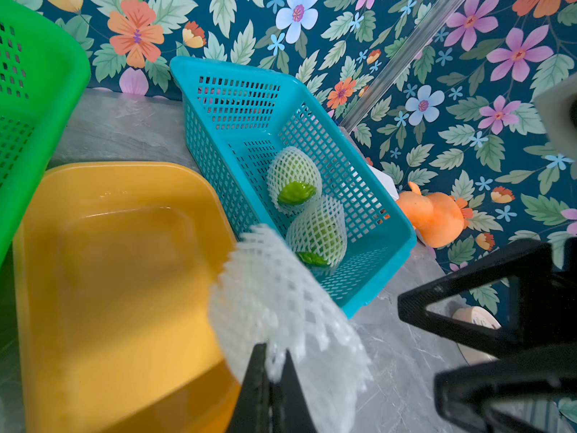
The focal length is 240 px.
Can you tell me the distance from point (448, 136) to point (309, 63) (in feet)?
1.254

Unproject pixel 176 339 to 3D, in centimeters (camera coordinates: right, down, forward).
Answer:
(-11.2, 11.5, 23.4)

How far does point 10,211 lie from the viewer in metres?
0.141

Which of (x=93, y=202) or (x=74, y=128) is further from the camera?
(x=74, y=128)

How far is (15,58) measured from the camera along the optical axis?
23.2 centimetres

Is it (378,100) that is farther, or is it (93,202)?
(378,100)

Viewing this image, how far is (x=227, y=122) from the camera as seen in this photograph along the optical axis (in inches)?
16.11

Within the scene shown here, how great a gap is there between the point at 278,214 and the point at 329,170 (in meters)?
0.127

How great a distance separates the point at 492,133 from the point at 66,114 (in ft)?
2.435

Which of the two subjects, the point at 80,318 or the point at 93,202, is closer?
the point at 80,318

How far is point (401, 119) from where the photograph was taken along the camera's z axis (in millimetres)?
685

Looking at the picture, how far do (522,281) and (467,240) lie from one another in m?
0.600

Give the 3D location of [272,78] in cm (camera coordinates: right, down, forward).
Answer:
(-2.9, -21.9, 41.0)

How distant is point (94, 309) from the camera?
0.211m

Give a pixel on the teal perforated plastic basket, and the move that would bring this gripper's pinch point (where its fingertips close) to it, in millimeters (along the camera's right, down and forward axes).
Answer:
(240, 94), offset (-74, -237, 298)

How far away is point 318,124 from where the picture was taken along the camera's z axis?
0.446 m

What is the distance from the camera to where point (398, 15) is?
54.9 cm

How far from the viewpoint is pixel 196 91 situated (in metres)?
0.334
